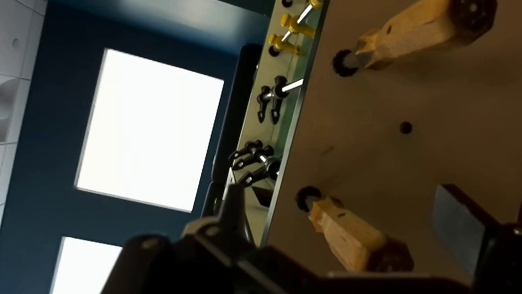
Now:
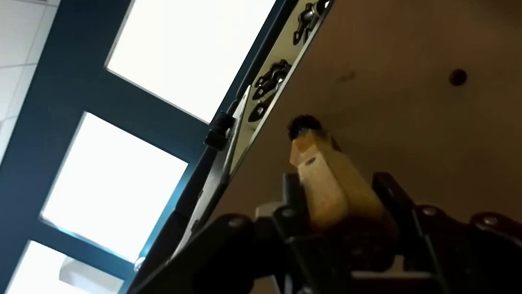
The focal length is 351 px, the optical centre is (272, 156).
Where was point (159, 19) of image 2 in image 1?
[119, 128]
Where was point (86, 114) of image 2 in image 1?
[64, 239]
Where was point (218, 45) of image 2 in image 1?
[181, 136]
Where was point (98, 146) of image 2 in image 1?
[84, 268]
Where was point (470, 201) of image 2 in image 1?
hidden
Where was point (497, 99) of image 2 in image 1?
[439, 134]
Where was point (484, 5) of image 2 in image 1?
[404, 75]
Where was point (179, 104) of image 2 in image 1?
[157, 201]
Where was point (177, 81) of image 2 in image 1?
[149, 180]
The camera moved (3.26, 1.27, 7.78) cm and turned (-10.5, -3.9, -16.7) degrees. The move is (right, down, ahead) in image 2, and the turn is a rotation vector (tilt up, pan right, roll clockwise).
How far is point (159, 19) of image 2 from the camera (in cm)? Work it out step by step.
Same point in image 1: (119, 128)
Lens distortion: small
With the camera's turn undone = (119, 128) rotated by (10.5, 3.9, 16.7) degrees = (165, 23)
Shift in x = 165 - 159 = 6 px, too small to triangulate
Estimated depth ≈ 361.3 cm
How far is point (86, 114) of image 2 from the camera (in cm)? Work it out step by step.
Same point in image 1: (64, 239)
Lens distortion: small
With the camera's turn undone = (64, 239) rotated by (10.5, 3.9, 16.7) degrees = (92, 116)
Shift in x = 92 - 86 = 6 px, too small to triangulate
Estimated depth ≈ 388.4 cm
